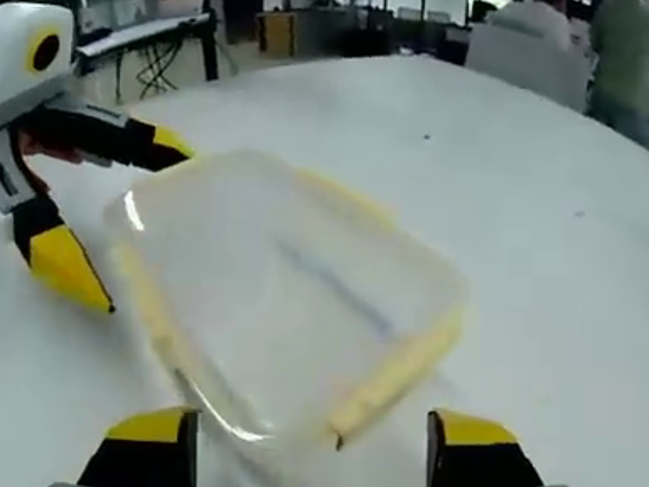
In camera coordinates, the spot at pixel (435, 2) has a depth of four hundred fifty-five centimetres.
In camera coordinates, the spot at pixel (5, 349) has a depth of sixteen centimetres.
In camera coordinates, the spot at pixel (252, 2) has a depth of four hundred seventy-one centimetres.
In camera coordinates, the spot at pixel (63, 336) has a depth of eighteen centimetres.
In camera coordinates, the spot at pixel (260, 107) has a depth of fifty-two centimetres.
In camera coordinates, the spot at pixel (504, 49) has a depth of one hundred five centimetres.
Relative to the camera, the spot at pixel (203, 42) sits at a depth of seventy-eight centimetres.
